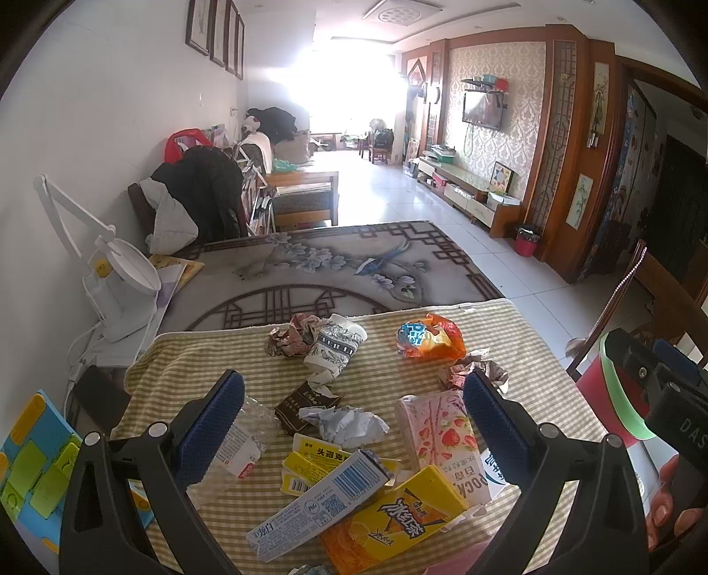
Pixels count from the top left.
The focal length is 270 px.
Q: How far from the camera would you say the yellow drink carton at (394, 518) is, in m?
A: 0.171m
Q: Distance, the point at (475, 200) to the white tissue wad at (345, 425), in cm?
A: 282.9cm
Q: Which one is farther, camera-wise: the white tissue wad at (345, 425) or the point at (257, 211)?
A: the point at (257, 211)
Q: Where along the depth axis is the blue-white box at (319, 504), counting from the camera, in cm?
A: 17.3cm
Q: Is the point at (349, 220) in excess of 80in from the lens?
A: yes
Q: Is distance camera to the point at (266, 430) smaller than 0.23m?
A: no
